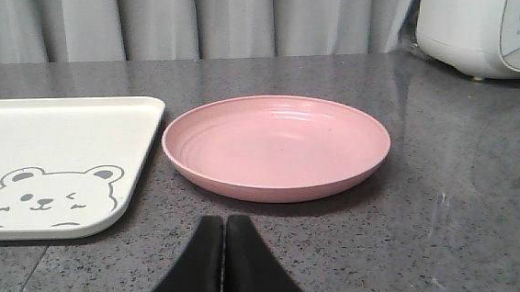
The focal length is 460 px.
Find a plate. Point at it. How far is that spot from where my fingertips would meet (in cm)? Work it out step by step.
Where the fingertips would meet: at (225, 250), depth ~ 12.0 cm
Plate: at (255, 149), depth ~ 42.9 cm
Forward = object depth - fingertip depth = 42.9 - 12.0 = 30.9 cm
Right of the fingertips ~ 2.9 cm
Down from the fingertips ~ -1.8 cm
Distance = sqrt(forward**2 + right**2 + down**2) = sqrt(30.9**2 + 2.9**2 + (-1.8)**2) = 31.1 cm
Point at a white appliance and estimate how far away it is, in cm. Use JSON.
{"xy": [468, 28], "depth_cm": 57.9}
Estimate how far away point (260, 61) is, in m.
0.76
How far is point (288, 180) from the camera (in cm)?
37.4
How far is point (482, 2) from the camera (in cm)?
55.3
